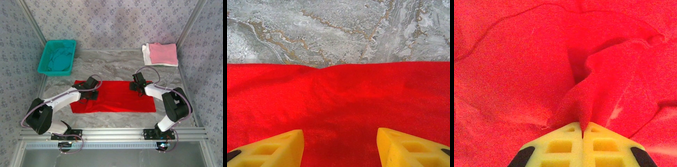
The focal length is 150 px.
Distance of the red t-shirt at (601, 77) from the gripper fingertips?
[a] 7 in
[b] 1 in
[c] 2 in
[d] 4 in
=> [c]
